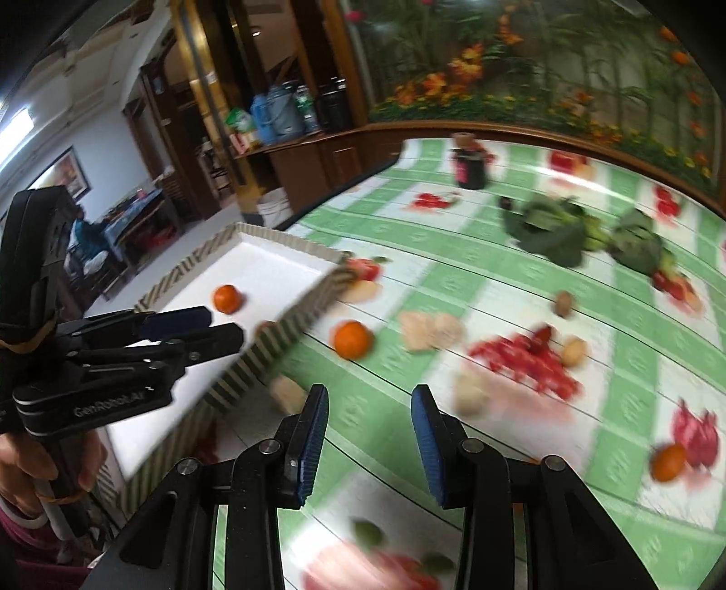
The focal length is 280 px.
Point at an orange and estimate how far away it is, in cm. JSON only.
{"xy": [351, 339], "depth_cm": 20.7}
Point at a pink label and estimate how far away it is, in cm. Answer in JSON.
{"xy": [460, 171], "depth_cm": 37.6}
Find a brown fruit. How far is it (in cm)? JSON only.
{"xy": [286, 393], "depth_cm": 18.2}
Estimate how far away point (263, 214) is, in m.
1.78
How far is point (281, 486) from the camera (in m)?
0.06
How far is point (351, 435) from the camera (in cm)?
17.8
